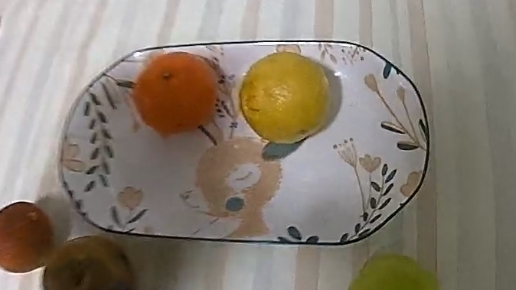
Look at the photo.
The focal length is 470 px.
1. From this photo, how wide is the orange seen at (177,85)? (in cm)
Close to 6.1cm.
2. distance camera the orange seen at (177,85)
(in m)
It's about 0.325m away.
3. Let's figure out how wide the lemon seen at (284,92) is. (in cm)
5.9cm, roughly.
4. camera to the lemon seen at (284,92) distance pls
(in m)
Close to 0.301m.
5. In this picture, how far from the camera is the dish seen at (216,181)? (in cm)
Roughly 34.5cm.
